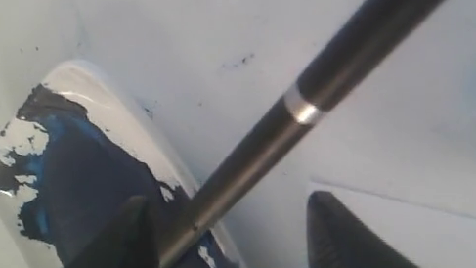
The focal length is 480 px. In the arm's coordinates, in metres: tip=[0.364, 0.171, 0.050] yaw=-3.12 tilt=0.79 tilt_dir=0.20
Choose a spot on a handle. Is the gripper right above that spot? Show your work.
Handle: pixel (349, 67)
Where the gripper would land: (333, 162)
Offset right in the image: about 0.019 m
Offset up in the image: about 0.049 m
Image right, in the arm's axes = (cos(yaw), sin(yaw)) = (cos(-3.12), sin(-3.12)) = (-1.000, -0.022)
Image up, in the arm's axes = (-sin(yaw), cos(yaw)) = (0.022, -1.000)
Move = offset right * image right + offset up * image up = 0.019 * (-1.000, -0.022) + 0.049 * (0.022, -1.000) = (-0.018, -0.049) m
New position = tip + move = (0.364, 0.171) + (-0.018, -0.049) = (0.346, 0.122) m
Length of the move = sqrt((-0.018)^2 + (-0.049)^2) = 0.052 m
Lined up (within 0.02 m)? 0.052 >= 0.02, so no
